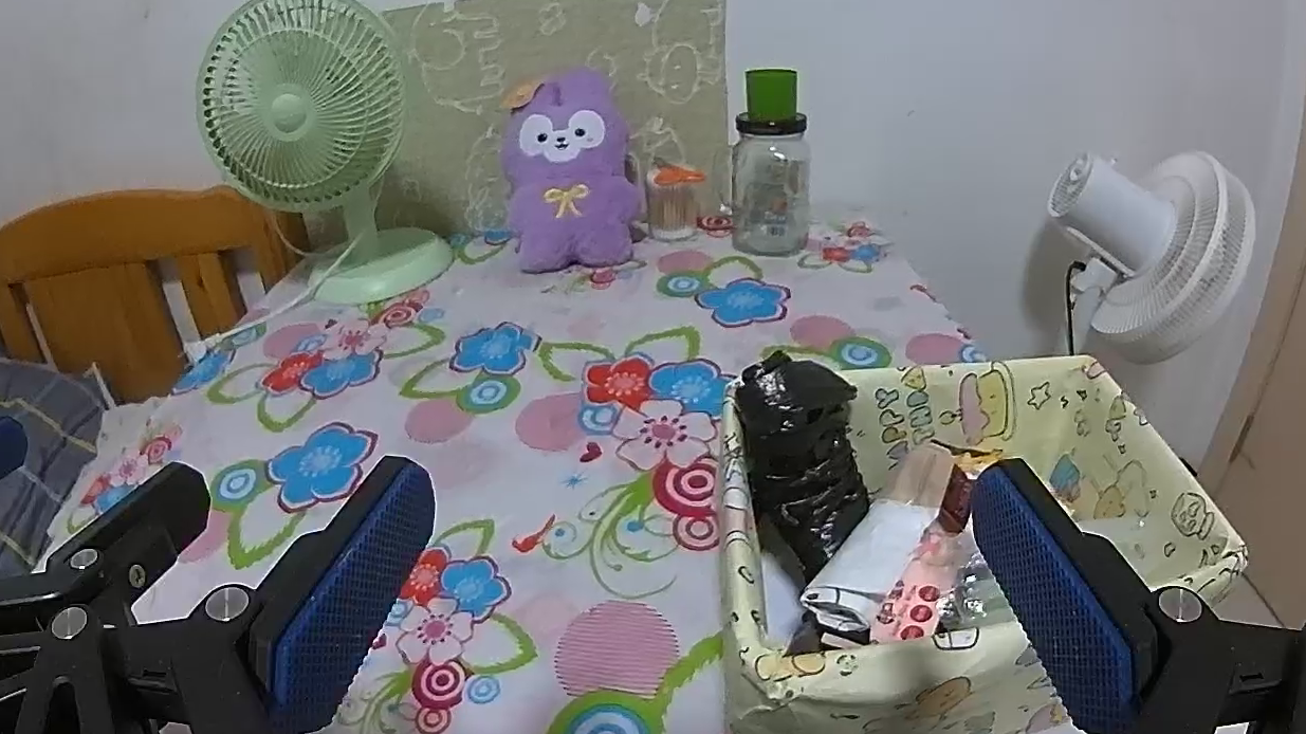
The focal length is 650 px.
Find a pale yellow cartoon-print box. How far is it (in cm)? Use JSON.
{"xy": [897, 701], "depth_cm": 15.6}
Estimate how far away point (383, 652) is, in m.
0.252
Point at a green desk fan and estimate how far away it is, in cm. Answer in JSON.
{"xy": [297, 86], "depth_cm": 47.0}
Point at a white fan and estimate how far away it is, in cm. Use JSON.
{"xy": [1167, 243], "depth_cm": 64.2}
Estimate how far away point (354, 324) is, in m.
0.559
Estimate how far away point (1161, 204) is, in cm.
65.7
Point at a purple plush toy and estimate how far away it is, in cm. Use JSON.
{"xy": [574, 205], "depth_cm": 63.7}
